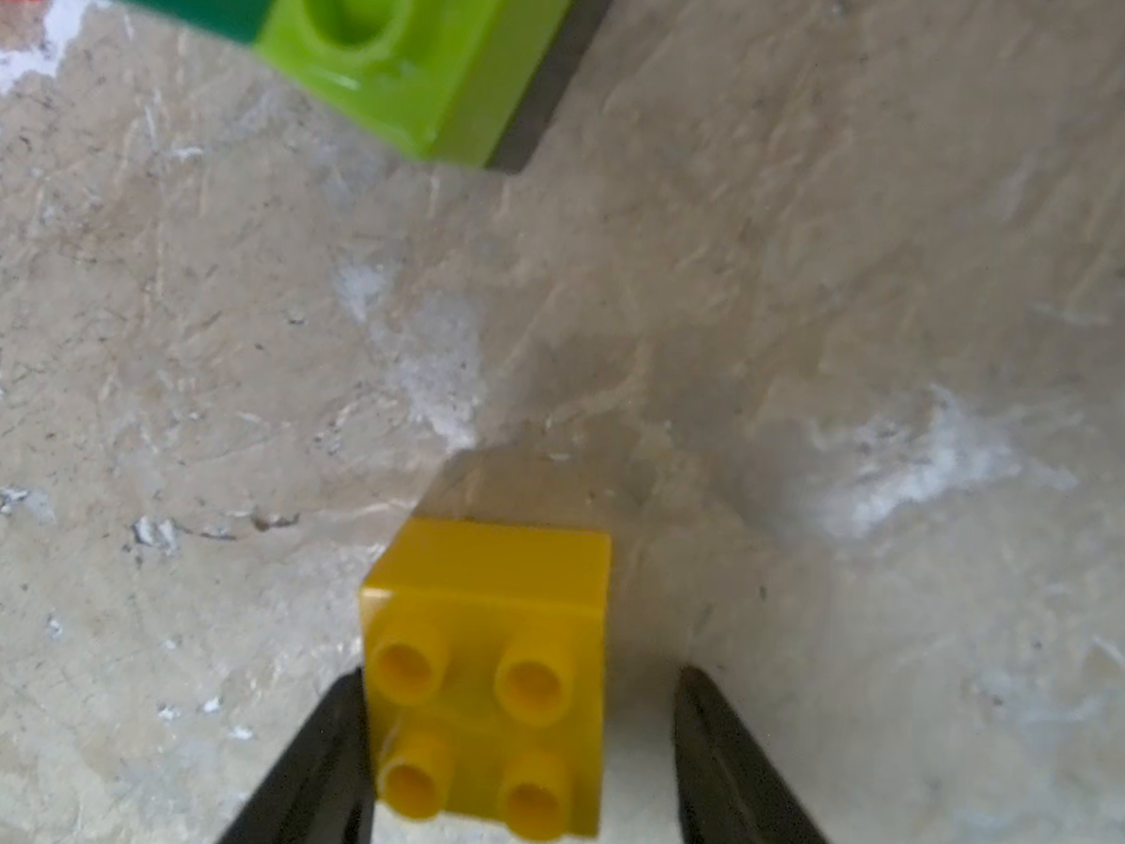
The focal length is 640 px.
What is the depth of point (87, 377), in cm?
10.9
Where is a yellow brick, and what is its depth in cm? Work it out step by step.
Pixel: (480, 601)
Edges: (365, 675), (602, 685)
Size in pixels = sqrt((602 - 365)^2 + (685 - 675)^2) = 237 px
True size: about 3.1 cm
Distance = focal length * true size / size in pixels = 640 * 3.1 / 237 = 8.4 cm
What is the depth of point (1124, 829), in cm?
8.8
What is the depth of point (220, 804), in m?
0.122
